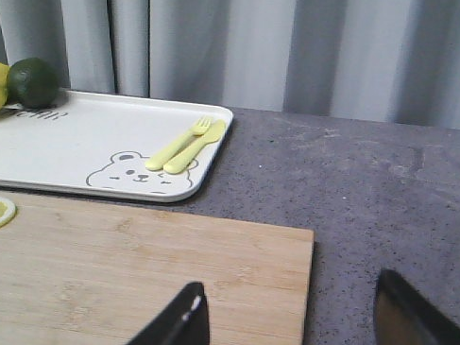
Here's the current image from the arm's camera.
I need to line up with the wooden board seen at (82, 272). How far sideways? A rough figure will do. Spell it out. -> left by sixteen centimetres
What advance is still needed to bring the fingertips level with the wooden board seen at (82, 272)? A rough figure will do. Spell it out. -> twenty-two centimetres
